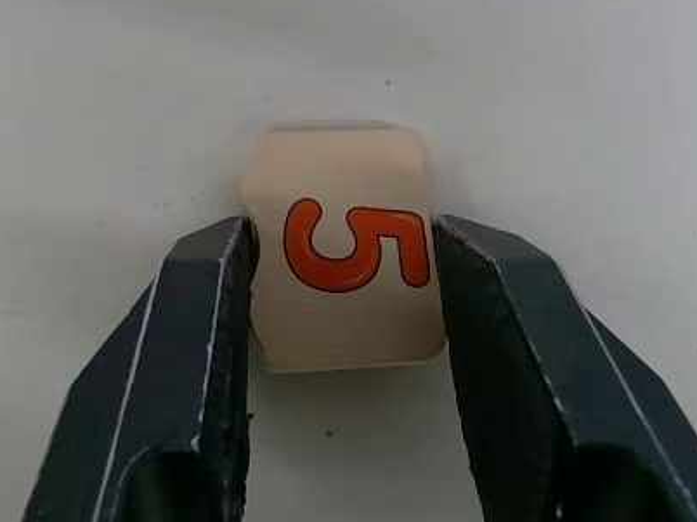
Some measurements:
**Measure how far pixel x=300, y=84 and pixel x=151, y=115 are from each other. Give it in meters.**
0.025 meters.

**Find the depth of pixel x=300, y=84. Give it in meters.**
0.109 meters.

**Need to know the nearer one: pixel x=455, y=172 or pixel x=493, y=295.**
Pixel x=493, y=295.

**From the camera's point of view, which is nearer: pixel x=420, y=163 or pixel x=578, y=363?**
Pixel x=578, y=363.

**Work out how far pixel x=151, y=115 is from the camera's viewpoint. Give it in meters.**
0.104 meters.

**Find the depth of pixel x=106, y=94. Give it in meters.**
0.104 meters.

